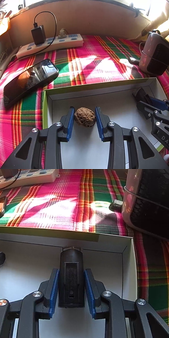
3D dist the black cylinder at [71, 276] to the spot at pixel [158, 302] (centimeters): 11.9
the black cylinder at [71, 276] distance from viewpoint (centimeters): 10.9
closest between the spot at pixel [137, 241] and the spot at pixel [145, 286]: spot at pixel [145, 286]
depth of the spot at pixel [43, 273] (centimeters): 13.2
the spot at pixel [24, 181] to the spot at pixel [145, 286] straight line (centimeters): 34.9
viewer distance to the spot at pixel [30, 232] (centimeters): 12.8
